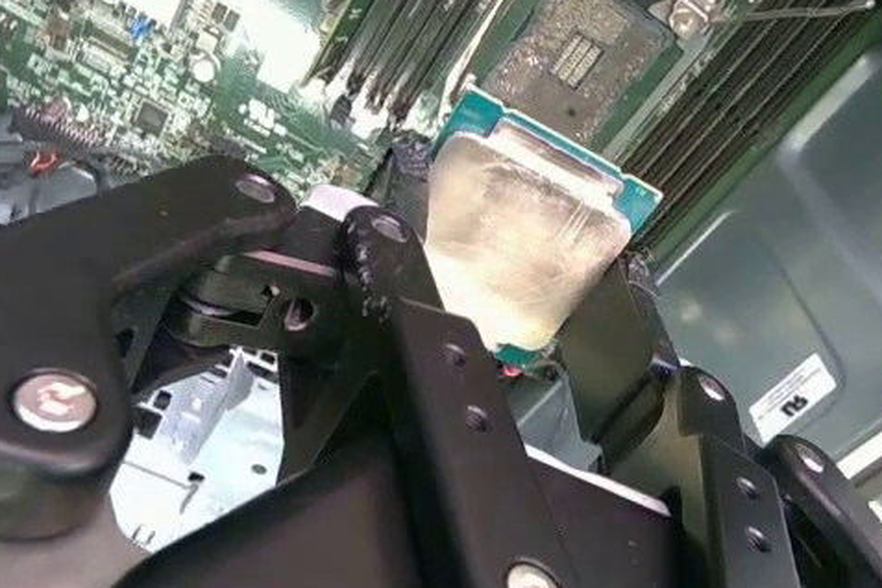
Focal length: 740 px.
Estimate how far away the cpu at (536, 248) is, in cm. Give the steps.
True span ≈ 4.0 cm
Opposite edges: (429, 186), (595, 283)
Span in the image = √((595 - 429)² + (283 - 186)²) = 192 px
Distance = focal length · true span / span in the image = 740 · 4.0 / 192 = 15.4 cm
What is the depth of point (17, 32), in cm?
27.9
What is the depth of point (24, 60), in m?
0.286
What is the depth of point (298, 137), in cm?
30.4
